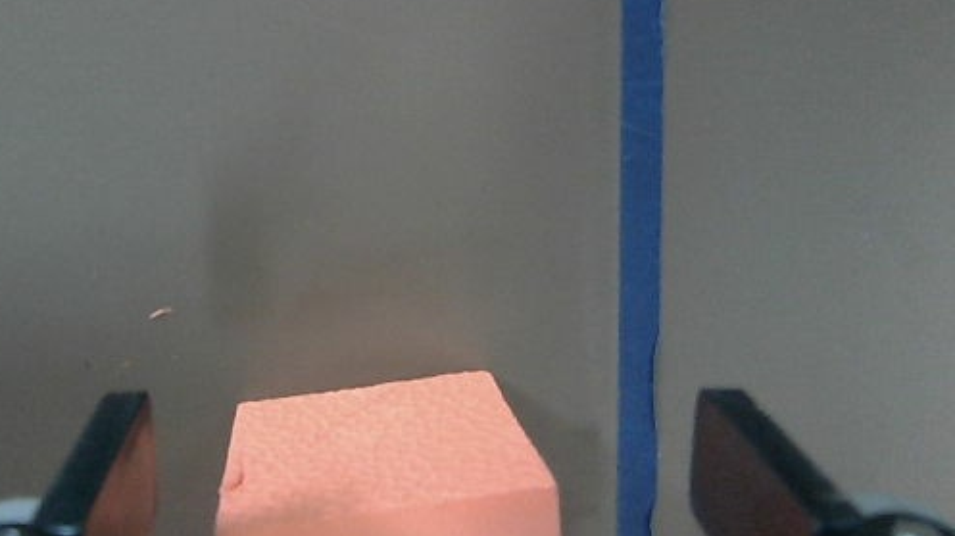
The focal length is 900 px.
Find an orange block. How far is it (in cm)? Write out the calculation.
Pixel: (389, 529)
Endpoints: (218, 517), (558, 517)
Apparent size = 558 - 218 = 340 px
Physical size: about 5.8 cm
Depth = focal length * physical size / apparent size = 900 * 5.8 / 340 = 15.4 cm
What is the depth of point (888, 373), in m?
0.217
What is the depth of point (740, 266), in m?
0.211
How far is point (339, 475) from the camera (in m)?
0.166
